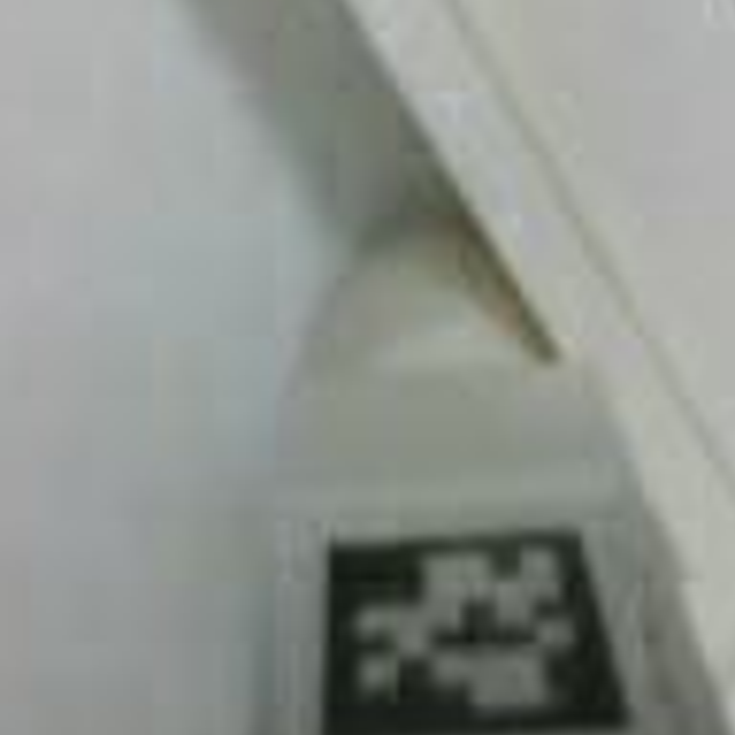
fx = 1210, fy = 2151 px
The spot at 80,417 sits 5.7 in from the camera.
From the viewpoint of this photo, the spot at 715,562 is 4.9 in away.
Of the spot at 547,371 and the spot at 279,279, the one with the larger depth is the spot at 279,279.
